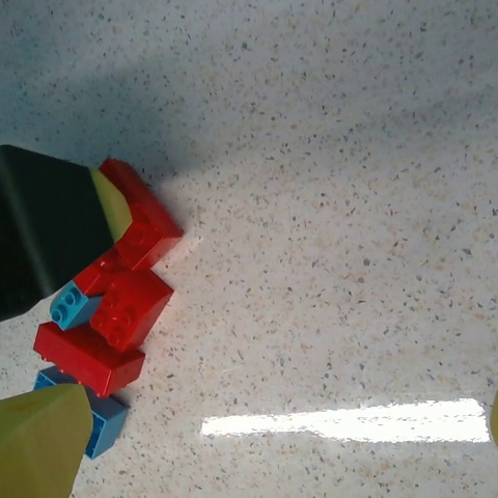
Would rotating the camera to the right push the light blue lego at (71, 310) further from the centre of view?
Yes.

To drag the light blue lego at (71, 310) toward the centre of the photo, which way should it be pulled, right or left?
Right.

